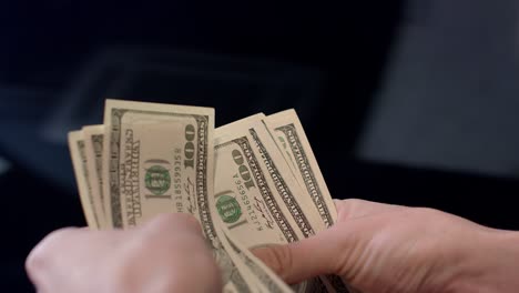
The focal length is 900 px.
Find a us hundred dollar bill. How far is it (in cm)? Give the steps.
Pixel: (257, 188)
Opposite edges: (229, 124), (283, 242)
Size in pixels = √((283 - 229)² + (242 - 124)²) = 130 px
Physical size ≈ 7.6 cm
Distance = focal length · physical size / size in pixels = 900 · 7.6 / 130 = 52.6 cm
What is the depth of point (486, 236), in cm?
50.0
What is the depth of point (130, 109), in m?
0.494
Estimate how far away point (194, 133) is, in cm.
50.6
